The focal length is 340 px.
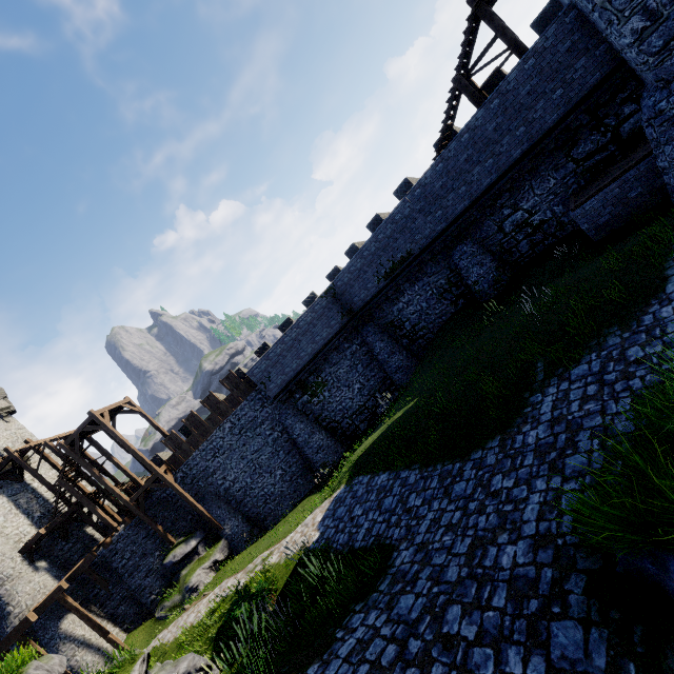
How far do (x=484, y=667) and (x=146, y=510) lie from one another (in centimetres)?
2607

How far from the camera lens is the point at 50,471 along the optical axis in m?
28.5

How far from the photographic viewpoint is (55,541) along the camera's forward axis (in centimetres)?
2442

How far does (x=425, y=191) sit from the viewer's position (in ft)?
54.1

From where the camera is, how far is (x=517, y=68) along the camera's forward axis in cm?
1256

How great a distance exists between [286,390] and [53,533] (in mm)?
20529

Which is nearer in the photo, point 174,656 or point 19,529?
point 174,656

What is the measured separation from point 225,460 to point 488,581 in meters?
22.1

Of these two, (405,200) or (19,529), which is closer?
(405,200)

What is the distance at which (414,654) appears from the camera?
16.6 feet

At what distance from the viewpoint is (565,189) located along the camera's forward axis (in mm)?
14266

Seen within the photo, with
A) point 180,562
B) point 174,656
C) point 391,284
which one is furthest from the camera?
point 180,562

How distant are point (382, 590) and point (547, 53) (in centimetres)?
1735

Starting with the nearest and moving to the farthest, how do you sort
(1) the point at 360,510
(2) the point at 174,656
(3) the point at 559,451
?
(3) the point at 559,451, (1) the point at 360,510, (2) the point at 174,656

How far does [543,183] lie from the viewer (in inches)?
571

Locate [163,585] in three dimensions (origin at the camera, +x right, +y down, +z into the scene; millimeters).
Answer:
(-11711, 16766, 22781)

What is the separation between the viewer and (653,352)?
6.67 meters

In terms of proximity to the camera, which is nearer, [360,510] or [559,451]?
[559,451]

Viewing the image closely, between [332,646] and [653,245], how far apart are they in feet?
39.3

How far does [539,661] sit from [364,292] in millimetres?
18899

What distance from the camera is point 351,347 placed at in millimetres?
23844

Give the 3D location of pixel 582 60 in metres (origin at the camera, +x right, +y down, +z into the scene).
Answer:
(8.52, -9.57, 11.67)

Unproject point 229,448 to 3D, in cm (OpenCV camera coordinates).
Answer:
(-773, 796, 2414)
